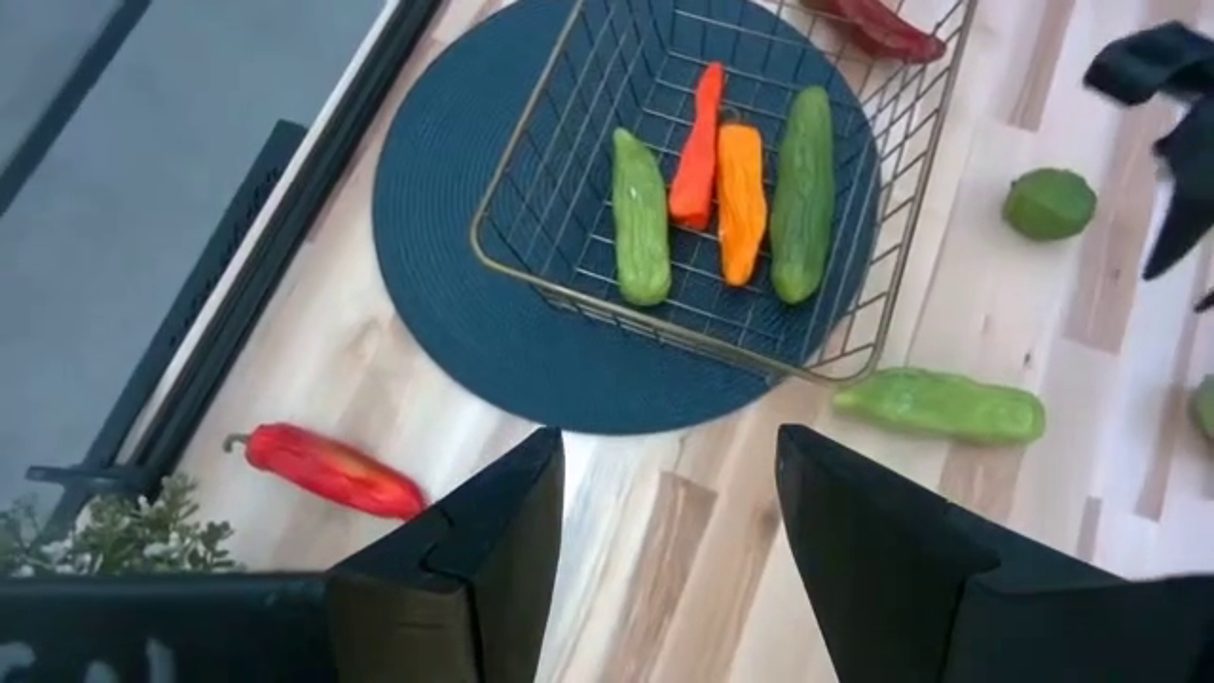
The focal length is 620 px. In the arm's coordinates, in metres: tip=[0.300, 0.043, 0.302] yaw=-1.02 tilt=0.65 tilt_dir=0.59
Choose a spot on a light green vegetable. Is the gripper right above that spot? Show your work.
Light green vegetable: at (913, 399)
Spot straight below the gripper: (645, 518)
Error right in the image ≈ 0.168 m
Error up in the image ≈ 0.068 m
Image right, in the arm's axes = (cos(yaw), sin(yaw)) = (cos(-1.02), sin(-1.02)) = (0.523, -0.852)
Image up, in the arm's axes = (-sin(yaw), cos(yaw)) = (0.852, 0.523)
Move = error right × image right + error up × image up = 0.168 × (0.523, -0.852) + 0.068 × (0.852, 0.523) = (0.146, -0.108) m
New position = tip + move = (0.300, 0.043) + (0.146, -0.108) = (0.446, -0.065) m
Distance to move = √(0.146² + (-0.108)²) = 0.182 m
Lined up (within 0.02 m)? 0.182 ≥ 0.02, so no
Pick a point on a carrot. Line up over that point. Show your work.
Carrot: at (697, 160)
Spot straight below the gripper: (645, 518)
Error right in the image ≈ 0.041 m
Error up in the image ≈ 0.245 m
Image right, in the arm's axes = (cos(yaw), sin(yaw)) = (cos(-1.02), sin(-1.02)) = (0.523, -0.852)
Image up, in the arm's axes = (-sin(yaw), cos(yaw)) = (0.852, 0.523)
Move = error right × image right + error up × image up = 0.041 × (0.523, -0.852) + 0.245 × (0.852, 0.523) = (0.230, 0.093) m
New position = tip + move = (0.300, 0.043) + (0.230, 0.093) = (0.530, 0.136) m
Distance to move = √(0.230² + 0.093²) = 0.248 m
Lined up already (within 0.02 m)? 0.248 ≥ 0.02, so no
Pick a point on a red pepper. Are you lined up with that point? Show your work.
Red pepper: at (317, 463)
Spot straight below the gripper: (645, 518)
Error right in the image ≈ -0.211 m
Error up in the image ≈ 0.032 m
Image right, in the arm's axes = (cos(yaw), sin(yaw)) = (cos(-1.02), sin(-1.02)) = (0.523, -0.852)
Image up, in the arm's axes = (-sin(yaw), cos(yaw)) = (0.852, 0.523)
Move = error right × image right + error up × image up = -0.211 × (0.523, -0.852) + 0.032 × (0.852, 0.523) = (-0.083, 0.197) m
New position = tip + move = (0.300, 0.043) + (-0.083, 0.197) = (0.217, 0.240) m
Distance to move = √((-0.083)² + 0.197²) = 0.214 m
Lined up (within 0.02 m)? 0.214 ≥ 0.02, so no
